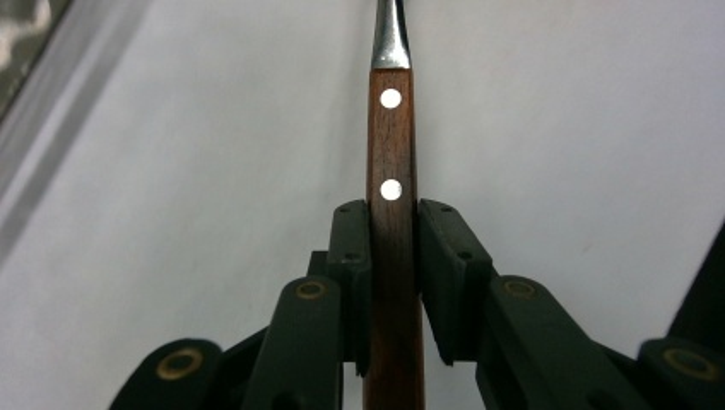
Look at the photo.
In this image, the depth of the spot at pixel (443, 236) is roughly 8 centimetres.
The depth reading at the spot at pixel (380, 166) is 10 centimetres.
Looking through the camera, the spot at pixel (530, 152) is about 13 centimetres away.
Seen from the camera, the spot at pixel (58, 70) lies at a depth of 14 centimetres.
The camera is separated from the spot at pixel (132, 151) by 13 centimetres.
